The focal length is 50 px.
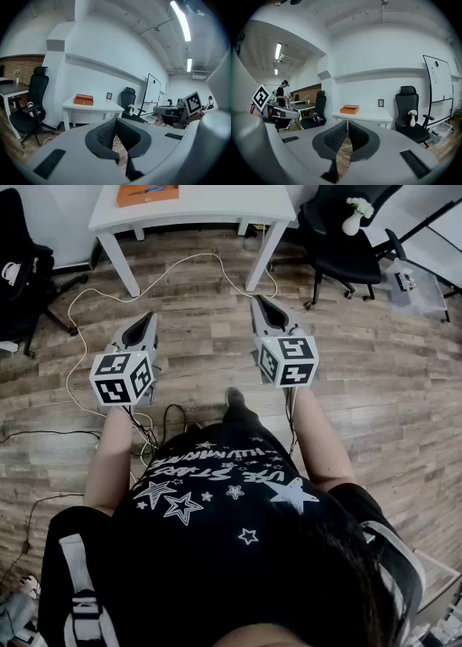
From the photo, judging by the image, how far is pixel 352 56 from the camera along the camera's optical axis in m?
1.43

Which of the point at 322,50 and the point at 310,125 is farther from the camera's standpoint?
the point at 322,50

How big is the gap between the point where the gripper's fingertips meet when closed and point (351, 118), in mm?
780

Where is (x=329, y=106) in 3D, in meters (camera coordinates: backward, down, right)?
(-1.674, 0.451, -0.536)

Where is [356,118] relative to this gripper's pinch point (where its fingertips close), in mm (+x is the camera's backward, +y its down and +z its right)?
(-661, 332, 162)

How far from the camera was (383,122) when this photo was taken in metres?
0.61

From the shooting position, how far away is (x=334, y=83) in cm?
174.3

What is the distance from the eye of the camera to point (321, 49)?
1380mm

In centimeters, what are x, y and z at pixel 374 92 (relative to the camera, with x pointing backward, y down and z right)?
(-135.0, -2.0, 75.3)

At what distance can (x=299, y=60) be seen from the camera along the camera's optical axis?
122.21 inches

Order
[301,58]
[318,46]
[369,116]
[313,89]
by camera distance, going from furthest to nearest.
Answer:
[301,58] > [313,89] > [318,46] > [369,116]

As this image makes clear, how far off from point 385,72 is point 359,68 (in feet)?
2.33

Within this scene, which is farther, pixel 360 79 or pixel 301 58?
pixel 301 58

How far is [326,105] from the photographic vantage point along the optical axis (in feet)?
5.71

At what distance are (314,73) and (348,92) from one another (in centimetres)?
191.8

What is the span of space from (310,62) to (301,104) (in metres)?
2.43

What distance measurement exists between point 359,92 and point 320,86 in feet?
5.87

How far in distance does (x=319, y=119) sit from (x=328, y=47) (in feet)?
8.18

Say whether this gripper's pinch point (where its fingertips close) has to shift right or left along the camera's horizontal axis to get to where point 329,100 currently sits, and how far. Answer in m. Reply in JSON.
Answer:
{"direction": "left", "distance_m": 0.510}

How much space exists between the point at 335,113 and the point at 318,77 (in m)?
1.92

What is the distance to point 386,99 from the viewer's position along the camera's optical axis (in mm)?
1203

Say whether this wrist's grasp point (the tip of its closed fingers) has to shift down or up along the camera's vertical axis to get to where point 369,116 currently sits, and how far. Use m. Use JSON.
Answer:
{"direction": "down", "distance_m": 0.313}

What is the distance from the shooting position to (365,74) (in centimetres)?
147.6

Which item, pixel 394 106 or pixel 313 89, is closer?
pixel 394 106

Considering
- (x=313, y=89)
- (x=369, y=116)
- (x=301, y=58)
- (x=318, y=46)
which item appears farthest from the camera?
(x=301, y=58)

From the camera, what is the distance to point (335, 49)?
5.610 feet

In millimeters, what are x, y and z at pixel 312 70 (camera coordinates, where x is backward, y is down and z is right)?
(-2463, -1170, -1757)
